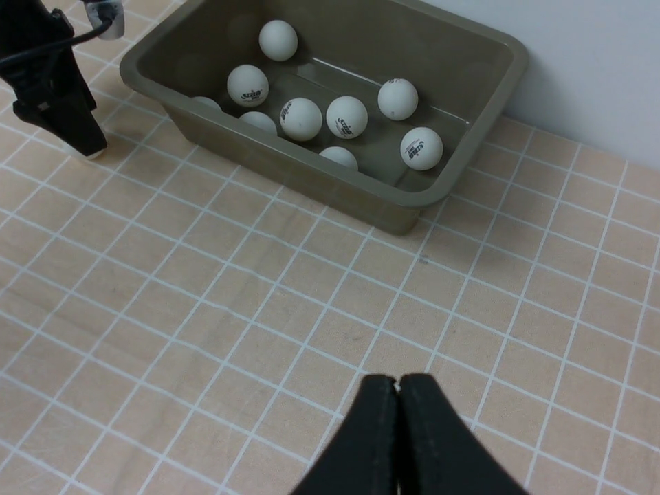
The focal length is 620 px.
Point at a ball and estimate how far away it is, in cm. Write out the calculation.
Position in the image: (245, 81)
Edges: (227, 85), (268, 85)
Size in the image = 268 - 227 = 41 px
Physical size ≈ 3.9 cm
Distance from the camera = focal length × physical size / size in the image = 620 × 3.9 / 41 = 59.0 cm
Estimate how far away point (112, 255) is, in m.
0.530
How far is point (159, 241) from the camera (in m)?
0.539
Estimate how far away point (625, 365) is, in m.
0.497
